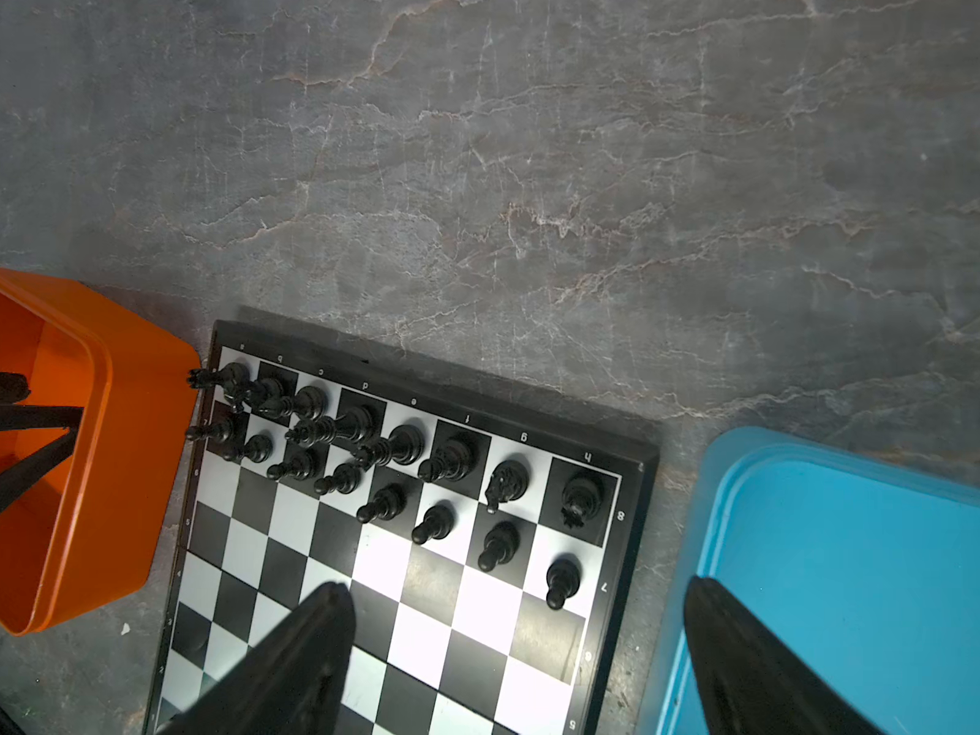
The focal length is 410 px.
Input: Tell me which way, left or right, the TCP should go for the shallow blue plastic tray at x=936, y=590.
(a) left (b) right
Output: (b)
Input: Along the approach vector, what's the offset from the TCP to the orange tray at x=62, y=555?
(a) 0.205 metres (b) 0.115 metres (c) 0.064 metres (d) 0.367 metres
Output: (b)
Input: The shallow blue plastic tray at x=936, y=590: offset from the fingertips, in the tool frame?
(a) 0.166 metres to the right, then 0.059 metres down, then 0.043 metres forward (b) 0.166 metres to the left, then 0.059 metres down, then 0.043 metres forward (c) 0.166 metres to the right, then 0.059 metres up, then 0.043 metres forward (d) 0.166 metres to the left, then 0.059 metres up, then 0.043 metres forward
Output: (a)
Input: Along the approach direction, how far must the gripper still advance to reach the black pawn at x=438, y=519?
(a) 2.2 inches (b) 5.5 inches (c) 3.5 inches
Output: (c)
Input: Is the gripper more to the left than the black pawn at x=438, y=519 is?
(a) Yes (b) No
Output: (b)
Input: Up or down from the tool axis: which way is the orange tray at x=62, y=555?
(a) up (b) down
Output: (b)
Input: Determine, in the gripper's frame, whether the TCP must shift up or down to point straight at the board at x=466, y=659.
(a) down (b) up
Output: (a)
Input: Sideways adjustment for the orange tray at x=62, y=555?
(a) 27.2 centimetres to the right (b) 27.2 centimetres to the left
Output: (b)
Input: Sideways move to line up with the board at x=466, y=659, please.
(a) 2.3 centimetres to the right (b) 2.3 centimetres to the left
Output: (b)
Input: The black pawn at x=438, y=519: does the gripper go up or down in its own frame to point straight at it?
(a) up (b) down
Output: (b)
